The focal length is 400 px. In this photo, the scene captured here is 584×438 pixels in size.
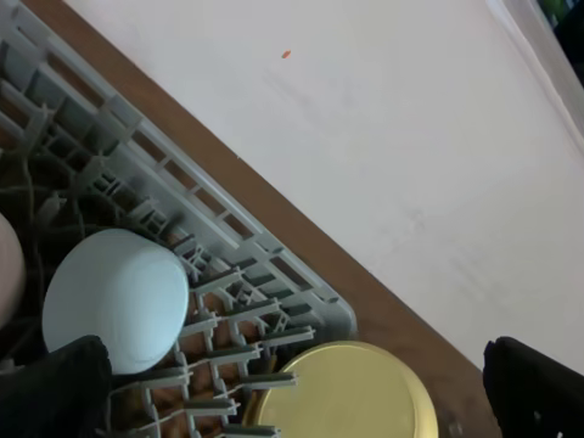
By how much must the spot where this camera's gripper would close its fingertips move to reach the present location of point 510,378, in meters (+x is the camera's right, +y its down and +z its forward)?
(0.048, 0.001, -0.011)

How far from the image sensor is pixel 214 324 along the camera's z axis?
428 mm

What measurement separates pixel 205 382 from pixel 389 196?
1.111ft

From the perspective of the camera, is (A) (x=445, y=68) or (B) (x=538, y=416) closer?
(B) (x=538, y=416)

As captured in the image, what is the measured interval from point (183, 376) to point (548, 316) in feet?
1.988

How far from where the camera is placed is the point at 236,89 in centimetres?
49.3

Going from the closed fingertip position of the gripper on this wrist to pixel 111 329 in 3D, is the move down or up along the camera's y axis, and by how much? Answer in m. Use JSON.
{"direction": "down", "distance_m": 0.047}

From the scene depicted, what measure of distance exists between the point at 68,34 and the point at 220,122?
7.82 inches

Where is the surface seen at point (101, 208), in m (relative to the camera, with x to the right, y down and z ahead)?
(-0.193, -0.010, 0.399)

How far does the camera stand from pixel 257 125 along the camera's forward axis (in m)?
0.526

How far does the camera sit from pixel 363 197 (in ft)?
1.877

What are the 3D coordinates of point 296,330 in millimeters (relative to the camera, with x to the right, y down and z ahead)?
(5, 137, 486)

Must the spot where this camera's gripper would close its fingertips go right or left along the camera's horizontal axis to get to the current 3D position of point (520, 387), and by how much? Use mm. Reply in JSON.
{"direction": "right", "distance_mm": 48}

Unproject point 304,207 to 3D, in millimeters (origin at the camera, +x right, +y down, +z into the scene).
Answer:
(20, -18, 618)

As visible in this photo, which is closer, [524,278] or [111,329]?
[111,329]

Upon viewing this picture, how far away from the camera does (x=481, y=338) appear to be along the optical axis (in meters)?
0.759

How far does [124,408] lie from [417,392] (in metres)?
0.271

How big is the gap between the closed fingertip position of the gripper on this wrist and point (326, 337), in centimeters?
40.0

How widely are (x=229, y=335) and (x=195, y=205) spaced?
0.508 ft

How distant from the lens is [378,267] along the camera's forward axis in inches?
26.74

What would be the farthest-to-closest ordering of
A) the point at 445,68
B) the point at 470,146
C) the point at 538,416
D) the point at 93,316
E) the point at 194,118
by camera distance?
1. the point at 194,118
2. the point at 470,146
3. the point at 445,68
4. the point at 93,316
5. the point at 538,416

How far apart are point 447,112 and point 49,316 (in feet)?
1.409

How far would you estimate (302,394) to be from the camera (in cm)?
40.3

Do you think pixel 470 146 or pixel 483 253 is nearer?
pixel 470 146

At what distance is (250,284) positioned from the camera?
485mm

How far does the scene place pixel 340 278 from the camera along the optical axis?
633 millimetres

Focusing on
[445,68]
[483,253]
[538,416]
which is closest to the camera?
[538,416]
